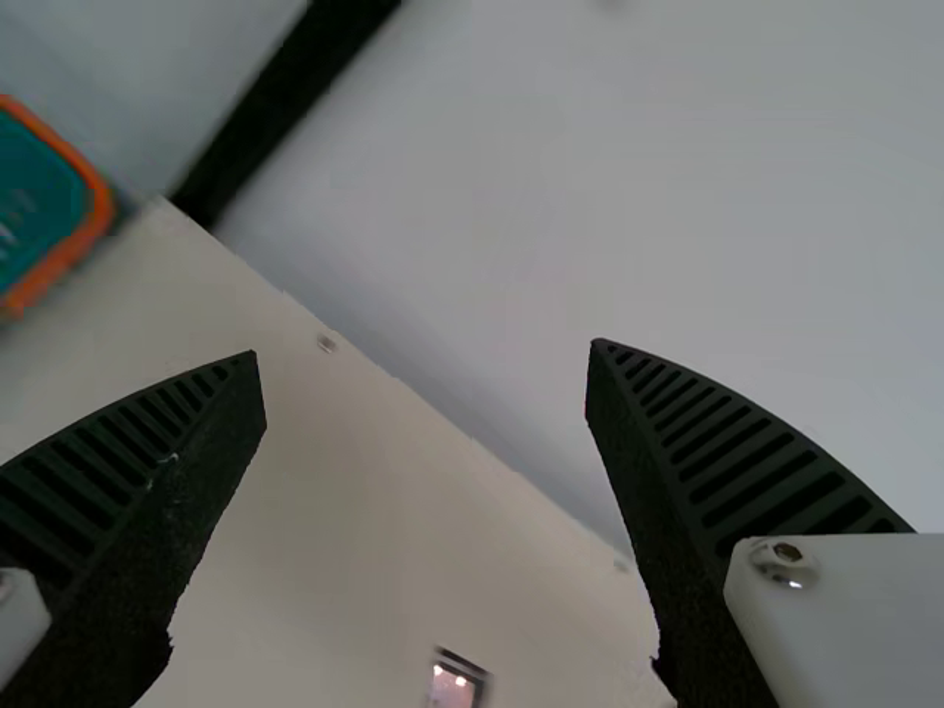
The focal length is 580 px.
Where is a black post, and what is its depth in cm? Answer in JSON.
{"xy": [280, 112], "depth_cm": 45.9}
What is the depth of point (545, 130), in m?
0.45
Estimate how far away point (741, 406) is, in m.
0.10
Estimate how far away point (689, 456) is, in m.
0.09
